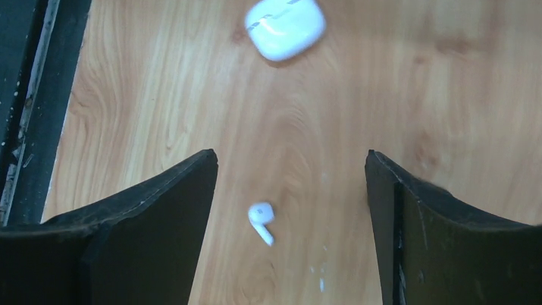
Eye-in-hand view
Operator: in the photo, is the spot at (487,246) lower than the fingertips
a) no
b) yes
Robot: b)
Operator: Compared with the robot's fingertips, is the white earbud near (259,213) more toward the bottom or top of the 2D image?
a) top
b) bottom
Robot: b)
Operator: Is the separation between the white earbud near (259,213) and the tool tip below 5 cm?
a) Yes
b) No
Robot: b)
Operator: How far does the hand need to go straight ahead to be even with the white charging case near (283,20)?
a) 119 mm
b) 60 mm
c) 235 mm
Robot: a)
